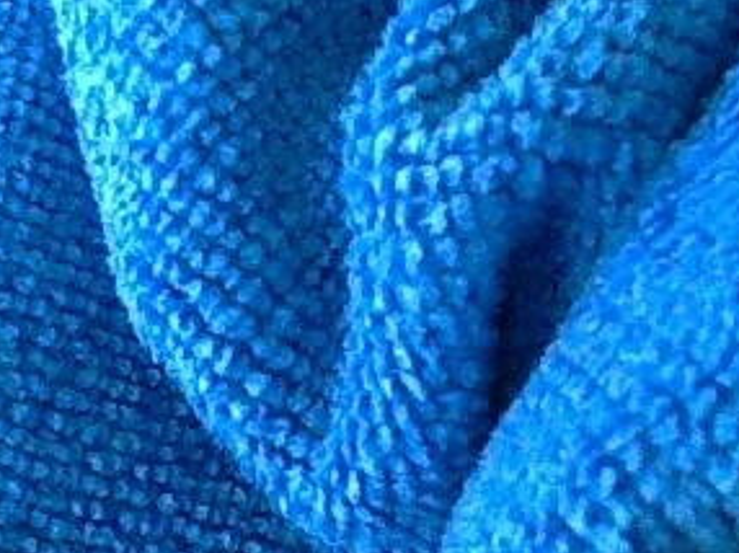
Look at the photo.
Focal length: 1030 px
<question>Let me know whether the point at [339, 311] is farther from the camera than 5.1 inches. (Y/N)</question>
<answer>N</answer>
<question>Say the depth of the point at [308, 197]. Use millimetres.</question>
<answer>74 millimetres</answer>
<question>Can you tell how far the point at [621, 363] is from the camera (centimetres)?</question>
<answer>5.9 centimetres</answer>
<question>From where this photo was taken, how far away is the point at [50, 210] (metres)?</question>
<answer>0.087 metres</answer>
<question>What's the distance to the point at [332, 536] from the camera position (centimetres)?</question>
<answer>7.0 centimetres</answer>
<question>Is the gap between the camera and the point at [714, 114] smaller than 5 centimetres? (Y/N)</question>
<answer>N</answer>
